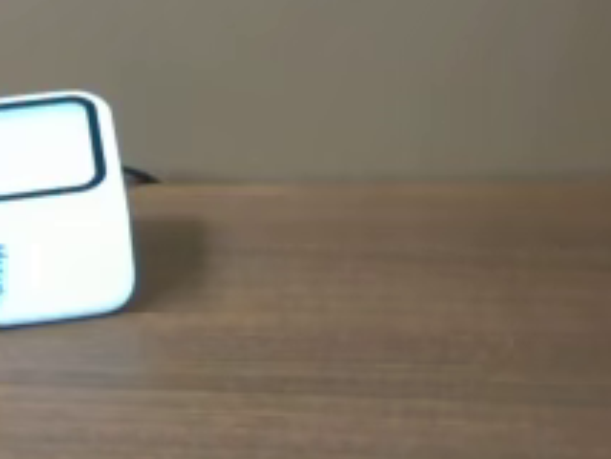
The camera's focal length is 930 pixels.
I need to know which is nearer the camera, pixel (x=159, y=377) or pixel (x=388, y=185). Pixel (x=159, y=377)
I need to know which is nearer the camera, pixel (x=382, y=73) or pixel (x=319, y=371). Pixel (x=319, y=371)
Are the camera and pixel (x=374, y=142) separated by more than 400 mm? Return a boolean. True
Estimate how far from the lens pixel (x=282, y=167) is. Approx. 629 mm
How far away from the viewer does pixel (x=368, y=38) sit? Approx. 585 mm
What is the true 3D distance from pixel (x=388, y=185) to pixel (x=368, y=38)? Approx. 98 mm
